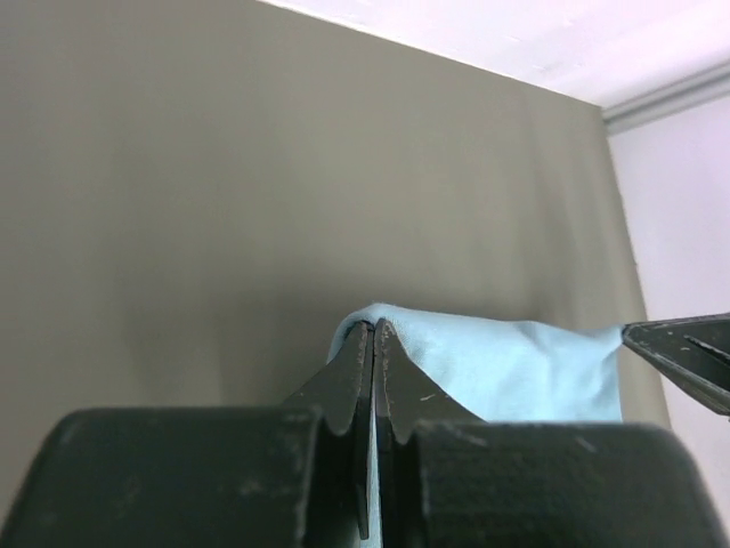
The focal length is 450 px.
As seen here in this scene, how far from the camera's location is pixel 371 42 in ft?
0.829

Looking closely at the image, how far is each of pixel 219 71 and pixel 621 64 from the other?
15.85 inches

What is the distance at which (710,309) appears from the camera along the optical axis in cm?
54.7

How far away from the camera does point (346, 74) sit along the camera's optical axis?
0.233m

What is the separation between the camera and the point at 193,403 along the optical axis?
0.155 m

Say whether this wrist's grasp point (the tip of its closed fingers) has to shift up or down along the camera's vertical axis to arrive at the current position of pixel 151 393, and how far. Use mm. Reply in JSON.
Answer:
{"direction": "down", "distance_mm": 20}

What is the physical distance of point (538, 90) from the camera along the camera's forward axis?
414 mm

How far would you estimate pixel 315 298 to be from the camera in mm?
198

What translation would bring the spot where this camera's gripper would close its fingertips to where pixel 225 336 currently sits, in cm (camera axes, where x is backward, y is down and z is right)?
(-1.8, 0.4, -5.6)

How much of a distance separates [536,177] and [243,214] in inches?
11.15

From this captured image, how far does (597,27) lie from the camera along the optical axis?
32.8 centimetres

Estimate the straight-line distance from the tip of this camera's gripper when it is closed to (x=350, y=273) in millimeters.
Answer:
69

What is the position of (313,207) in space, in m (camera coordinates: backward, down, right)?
(-0.204, -0.031, -0.026)

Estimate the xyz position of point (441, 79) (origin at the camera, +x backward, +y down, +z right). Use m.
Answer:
(-0.298, -0.131, 0.048)

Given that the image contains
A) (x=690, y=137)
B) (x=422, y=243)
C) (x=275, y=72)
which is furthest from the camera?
(x=690, y=137)

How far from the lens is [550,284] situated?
0.365 metres

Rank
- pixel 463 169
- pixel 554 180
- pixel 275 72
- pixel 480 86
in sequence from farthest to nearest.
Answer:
pixel 554 180
pixel 480 86
pixel 463 169
pixel 275 72

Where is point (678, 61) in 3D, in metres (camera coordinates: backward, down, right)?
(-0.451, -0.218, 0.314)

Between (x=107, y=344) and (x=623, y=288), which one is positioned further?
(x=623, y=288)

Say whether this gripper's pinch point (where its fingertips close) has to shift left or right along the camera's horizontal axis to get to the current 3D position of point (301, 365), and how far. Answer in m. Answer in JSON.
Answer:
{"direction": "left", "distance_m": 0.030}

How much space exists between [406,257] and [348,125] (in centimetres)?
7.6

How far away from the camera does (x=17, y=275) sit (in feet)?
0.414

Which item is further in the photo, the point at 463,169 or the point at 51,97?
the point at 463,169

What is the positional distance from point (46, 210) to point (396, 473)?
138 mm

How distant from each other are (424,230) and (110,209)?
0.537 ft

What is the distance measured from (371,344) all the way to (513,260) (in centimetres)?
23.4

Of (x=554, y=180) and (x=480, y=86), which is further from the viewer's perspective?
(x=554, y=180)
